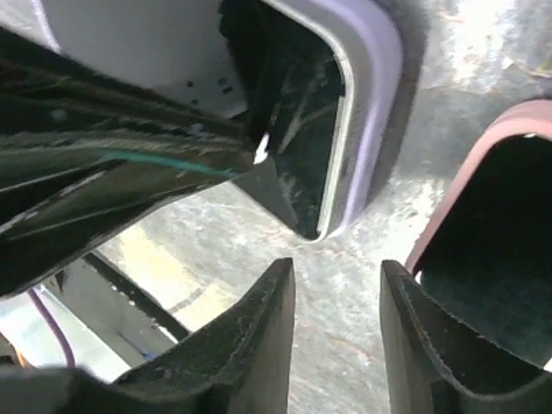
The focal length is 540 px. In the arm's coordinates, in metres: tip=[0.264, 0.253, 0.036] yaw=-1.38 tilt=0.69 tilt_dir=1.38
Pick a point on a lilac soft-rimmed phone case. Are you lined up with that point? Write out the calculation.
Lilac soft-rimmed phone case: pixel (374, 75)
Where the gripper would land if lowered vertically: (385, 227)
Gap right in the image: about 0.002 m
Gap up in the image: about 0.055 m
Image right, in the arm's axes = (cos(yaw), sin(yaw)) = (cos(-1.38), sin(-1.38)) = (0.190, -0.982)
Image up, in the arm's axes = (-sin(yaw), cos(yaw)) = (0.982, 0.190)
Move = gap right * image right + gap up * image up = 0.002 * (0.190, -0.982) + 0.055 * (0.982, 0.190) = (0.054, 0.008) m
Target = tip + move = (0.264, 0.253) + (0.054, 0.008) = (0.318, 0.261) m
Length of the move = sqrt(0.054^2 + 0.008^2) = 0.055 m
Lined up (within 0.02 m)? 0.055 >= 0.02, so no
